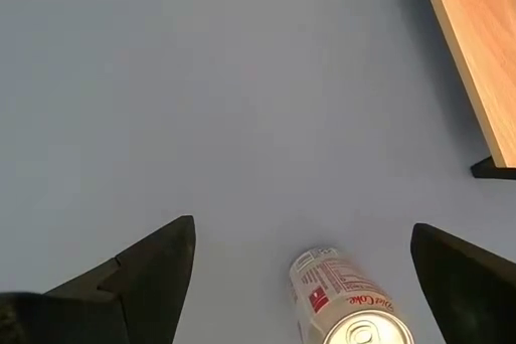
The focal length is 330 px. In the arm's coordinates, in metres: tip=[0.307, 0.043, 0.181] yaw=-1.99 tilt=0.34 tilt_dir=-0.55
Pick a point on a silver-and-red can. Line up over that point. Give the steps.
Silver-and-red can: at (352, 330)
Where the gripper would land: (281, 200)
Offset right in the picture ≈ 0.033 m
Offset up in the picture ≈ -0.063 m
Picture right, in the arm's axes = (cos(yaw), sin(yaw)) = (cos(-1.99), sin(-1.99)) = (-0.407, -0.913)
Picture up, in the arm's axes = (-sin(yaw), cos(yaw)) = (0.913, -0.407)
Move = offset right × picture right + offset up × picture up = 0.033 × (-0.407, -0.913) + (-0.063) × (0.913, -0.407) = (-0.071, -0.004) m
New position = tip + move = (0.307, 0.043) + (-0.071, -0.004) = (0.236, 0.039) m
Distance to move = √((-0.071)² + (-0.004)²) = 0.071 m
Already lined up (within 0.02 m)? 0.071 ≥ 0.02, so no
